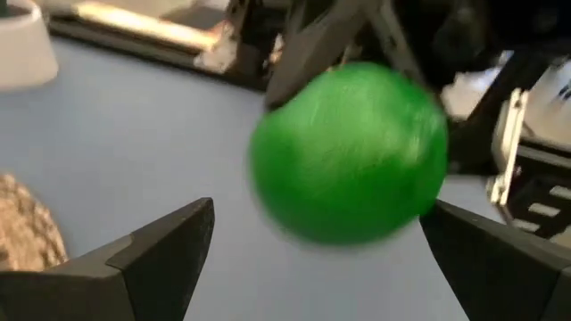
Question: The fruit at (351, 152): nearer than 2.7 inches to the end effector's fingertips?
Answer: yes

